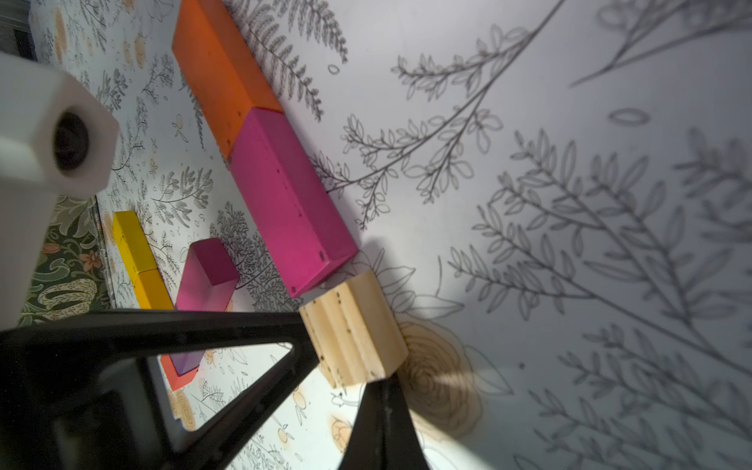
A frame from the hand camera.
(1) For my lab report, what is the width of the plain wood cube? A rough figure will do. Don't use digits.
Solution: three centimetres
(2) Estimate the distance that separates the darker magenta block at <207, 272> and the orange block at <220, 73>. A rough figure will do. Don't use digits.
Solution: nine centimetres
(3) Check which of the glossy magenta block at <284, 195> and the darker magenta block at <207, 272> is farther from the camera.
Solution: the darker magenta block
